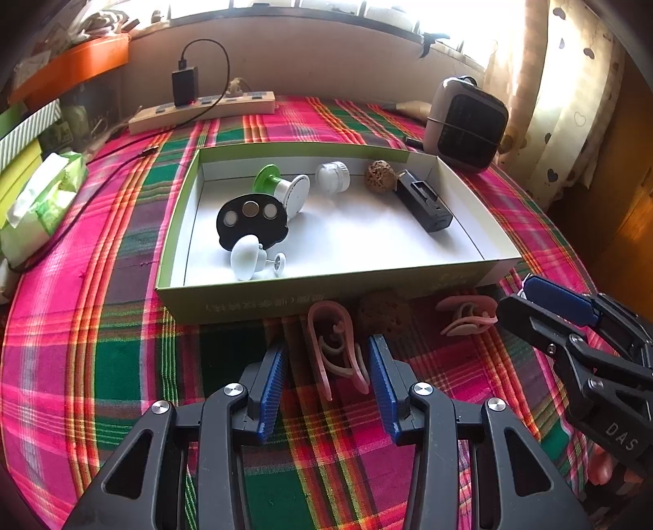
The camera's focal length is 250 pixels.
Assuming the white knob and the white cap at (332, 177) were identical in real size, which would cover fewer pixels, the white cap at (332, 177) or the white knob?
[1] the white knob [2] the white cap
2
If the gripper always grabs whichever remaining object is closest to the camera, would it grab the brown ball later than the pink clip?
[1] yes [2] no
1
Nudge the black block at (425, 202) a little rightward in the picture: are the white knob and the black block at (425, 202) then closer together or further apart?
[1] closer together [2] further apart
2
If the camera had to dodge the black block at (425, 202), which way should it dodge, left or right?
[1] left [2] right
1
